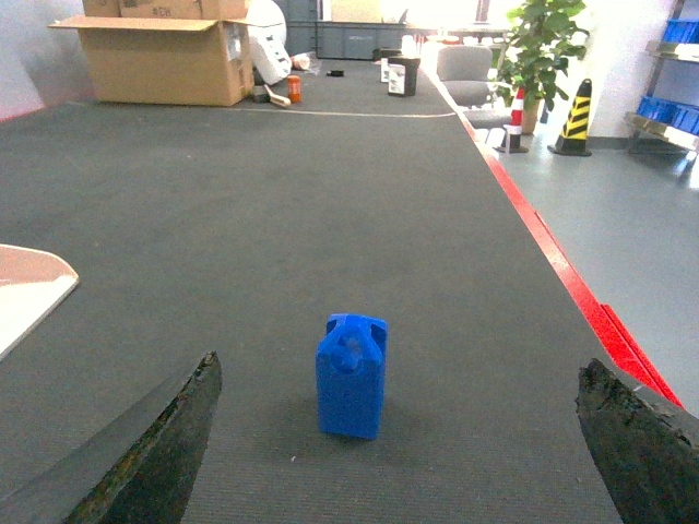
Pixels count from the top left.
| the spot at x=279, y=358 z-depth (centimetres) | 41 |
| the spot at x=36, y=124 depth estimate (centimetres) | 118 |
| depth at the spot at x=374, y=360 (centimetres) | 29 |
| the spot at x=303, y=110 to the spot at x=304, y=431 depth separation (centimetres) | 106 |
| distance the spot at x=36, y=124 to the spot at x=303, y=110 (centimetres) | 74 |
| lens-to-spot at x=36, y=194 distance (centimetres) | 75 |
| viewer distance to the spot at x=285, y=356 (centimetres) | 41 |
